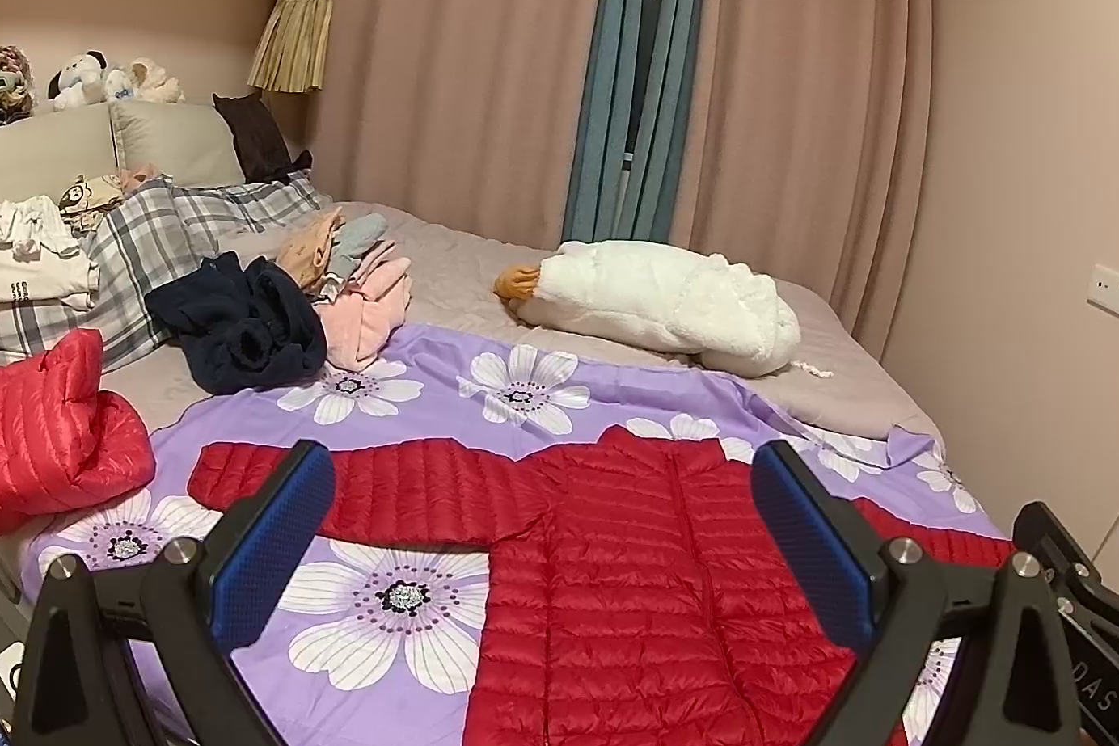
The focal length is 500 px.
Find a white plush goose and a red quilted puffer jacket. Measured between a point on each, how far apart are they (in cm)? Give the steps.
White plush goose: at (652, 301), depth: about 89.9 cm
Red quilted puffer jacket: at (652, 616), depth: about 37.8 cm
Gap in the image plane: about 29.8 cm
Depth gap = 89.9 - 37.8 = 52.1 cm
Distance = sqrt(gap in the image plane^2 + depth gap^2) = sqrt(29.8^2 + 52.1^2) = 60.0 cm
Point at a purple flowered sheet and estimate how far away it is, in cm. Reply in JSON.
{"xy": [386, 592], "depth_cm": 38.9}
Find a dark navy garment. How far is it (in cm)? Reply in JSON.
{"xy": [248, 325], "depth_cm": 67.4}
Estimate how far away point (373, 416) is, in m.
0.69
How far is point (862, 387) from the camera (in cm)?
91.4
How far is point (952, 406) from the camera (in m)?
1.02
